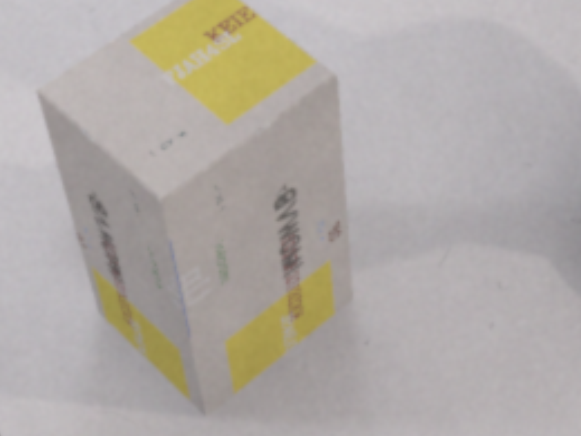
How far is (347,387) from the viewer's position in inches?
24.48

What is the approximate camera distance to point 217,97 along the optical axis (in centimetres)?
53.9

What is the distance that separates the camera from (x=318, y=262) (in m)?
0.607

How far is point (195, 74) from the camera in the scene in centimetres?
54.5

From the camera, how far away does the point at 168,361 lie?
24.12 inches

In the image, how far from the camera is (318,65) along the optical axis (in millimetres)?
544
